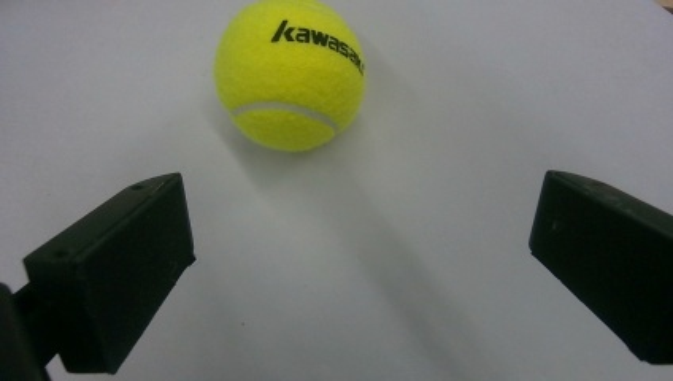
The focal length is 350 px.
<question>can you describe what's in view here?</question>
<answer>a bright yellow-green tennis ball with black lettering sits on a plain, pale grey-white surface. two black gripper fingers come in from the left and right edges, open and with nothing between them. the ball is up near the top of the view, and there are soft shadows across the surface.</answer>
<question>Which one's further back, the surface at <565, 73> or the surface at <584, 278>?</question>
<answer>the surface at <565, 73></answer>
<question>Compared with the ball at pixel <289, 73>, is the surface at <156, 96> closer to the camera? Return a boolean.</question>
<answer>false</answer>
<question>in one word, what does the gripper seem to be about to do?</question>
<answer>grasping</answer>
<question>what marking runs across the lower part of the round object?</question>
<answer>a curved white line</answer>
